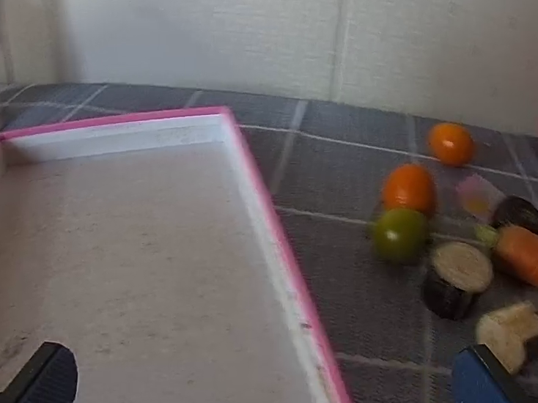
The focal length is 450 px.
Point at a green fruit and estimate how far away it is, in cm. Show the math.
Location: (399, 233)
Opposite edges: (400, 208), (400, 263)
Size in the image = 263 - 208 = 55 px
True size: about 3.1 cm
Distance from the camera = focal length * true size / size in the image = 450 * 3.1 / 55 = 25.4 cm
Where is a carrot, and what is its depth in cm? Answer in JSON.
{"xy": [525, 253], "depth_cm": 23.4}
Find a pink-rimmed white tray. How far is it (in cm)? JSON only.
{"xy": [126, 239], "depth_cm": 26.2}
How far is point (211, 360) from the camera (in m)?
0.199
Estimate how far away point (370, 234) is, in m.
0.278
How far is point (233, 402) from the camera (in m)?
0.182
